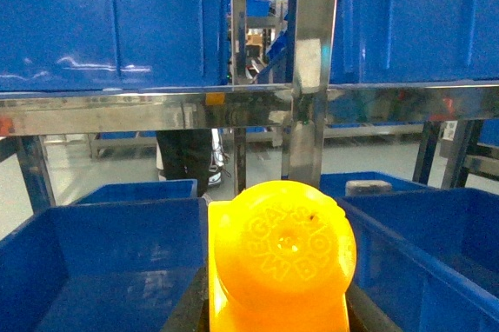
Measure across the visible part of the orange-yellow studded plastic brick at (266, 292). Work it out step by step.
Physical size ≈ 2.8 cm
Endpoints: (210, 294), (345, 291)
Size in the image = √((345 − 210)² + (294 − 291)²) = 135 px
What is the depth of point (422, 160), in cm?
118.5
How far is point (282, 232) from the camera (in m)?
0.065
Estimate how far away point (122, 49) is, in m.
0.424
